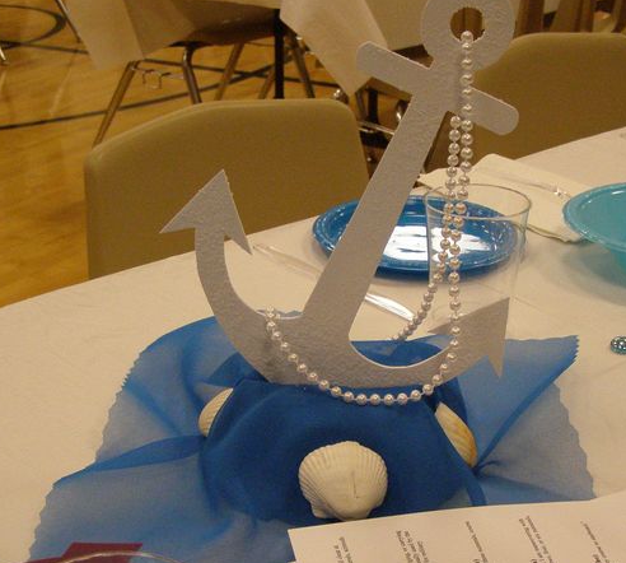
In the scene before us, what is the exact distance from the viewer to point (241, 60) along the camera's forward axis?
5253 mm

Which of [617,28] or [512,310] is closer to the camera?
[512,310]

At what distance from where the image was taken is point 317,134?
1678mm

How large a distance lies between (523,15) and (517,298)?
2.16 metres

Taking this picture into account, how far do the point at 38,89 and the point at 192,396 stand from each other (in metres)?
3.93

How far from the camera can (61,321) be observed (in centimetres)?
116

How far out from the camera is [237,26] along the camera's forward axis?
3579mm

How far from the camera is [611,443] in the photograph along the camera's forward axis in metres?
0.94

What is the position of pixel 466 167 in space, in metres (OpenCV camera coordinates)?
(0.12, -0.09, 0.88)

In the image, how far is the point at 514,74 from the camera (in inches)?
77.2

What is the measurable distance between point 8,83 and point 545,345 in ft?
13.4

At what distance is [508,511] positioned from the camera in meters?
0.84

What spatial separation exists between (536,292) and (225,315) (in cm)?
45

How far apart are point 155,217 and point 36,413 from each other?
22.6 inches

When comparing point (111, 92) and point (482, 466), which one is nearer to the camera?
point (482, 466)

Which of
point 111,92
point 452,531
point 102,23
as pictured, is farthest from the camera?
point 111,92

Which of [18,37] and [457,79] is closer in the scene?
[457,79]

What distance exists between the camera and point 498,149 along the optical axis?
2.01m

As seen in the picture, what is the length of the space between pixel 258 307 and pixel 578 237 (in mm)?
402

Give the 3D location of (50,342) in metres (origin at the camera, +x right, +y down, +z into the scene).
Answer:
(-0.25, 0.06, 1.12)

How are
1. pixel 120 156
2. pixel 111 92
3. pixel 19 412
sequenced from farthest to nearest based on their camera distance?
1. pixel 111 92
2. pixel 120 156
3. pixel 19 412

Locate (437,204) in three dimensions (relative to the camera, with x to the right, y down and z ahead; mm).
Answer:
(115, -71, 1055)

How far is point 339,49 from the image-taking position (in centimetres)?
293
